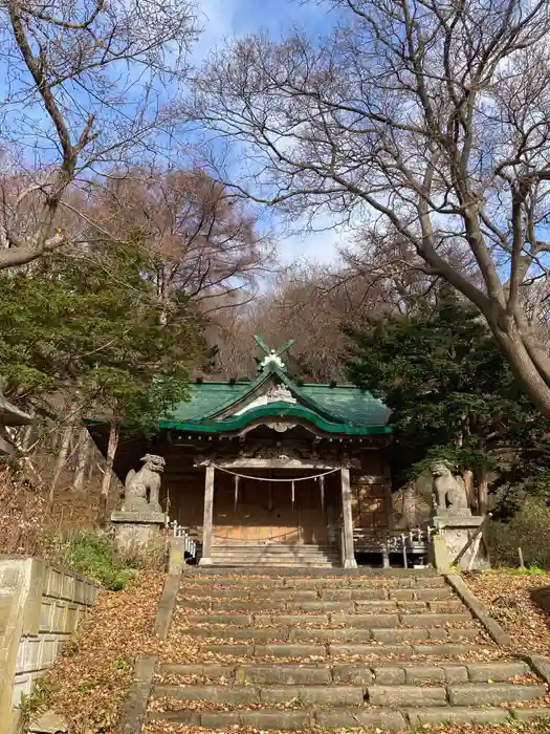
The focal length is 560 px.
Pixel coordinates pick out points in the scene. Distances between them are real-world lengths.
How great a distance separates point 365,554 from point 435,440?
3.76m

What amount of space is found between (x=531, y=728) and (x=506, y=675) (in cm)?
113

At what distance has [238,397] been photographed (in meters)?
16.0

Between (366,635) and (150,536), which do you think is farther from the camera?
(150,536)

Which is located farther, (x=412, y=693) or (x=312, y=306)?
(x=312, y=306)

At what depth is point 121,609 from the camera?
8445 millimetres

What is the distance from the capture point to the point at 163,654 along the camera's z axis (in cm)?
702

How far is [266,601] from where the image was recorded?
29.4ft

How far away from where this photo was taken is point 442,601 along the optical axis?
916 centimetres

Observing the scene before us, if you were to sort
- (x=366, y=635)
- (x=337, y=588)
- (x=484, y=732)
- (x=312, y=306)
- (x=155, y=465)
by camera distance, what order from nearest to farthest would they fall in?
(x=484, y=732) < (x=366, y=635) < (x=337, y=588) < (x=155, y=465) < (x=312, y=306)

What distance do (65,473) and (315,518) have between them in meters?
16.4

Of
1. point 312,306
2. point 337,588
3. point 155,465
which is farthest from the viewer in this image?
point 312,306

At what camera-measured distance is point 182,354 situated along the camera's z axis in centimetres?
1805

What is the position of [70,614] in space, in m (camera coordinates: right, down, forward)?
(-2.62, 3.18, 7.22)

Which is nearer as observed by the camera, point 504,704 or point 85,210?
point 504,704

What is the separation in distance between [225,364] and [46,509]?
887 inches

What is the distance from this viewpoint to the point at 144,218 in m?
16.0

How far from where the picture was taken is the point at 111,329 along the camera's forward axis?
45.7 ft

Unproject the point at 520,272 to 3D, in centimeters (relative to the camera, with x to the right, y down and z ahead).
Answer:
(462, -179, 1061)

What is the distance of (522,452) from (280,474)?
6758 mm

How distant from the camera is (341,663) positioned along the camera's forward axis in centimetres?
707

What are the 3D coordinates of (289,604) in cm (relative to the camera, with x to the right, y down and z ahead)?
(23, 374, 887)

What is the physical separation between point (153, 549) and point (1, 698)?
586cm
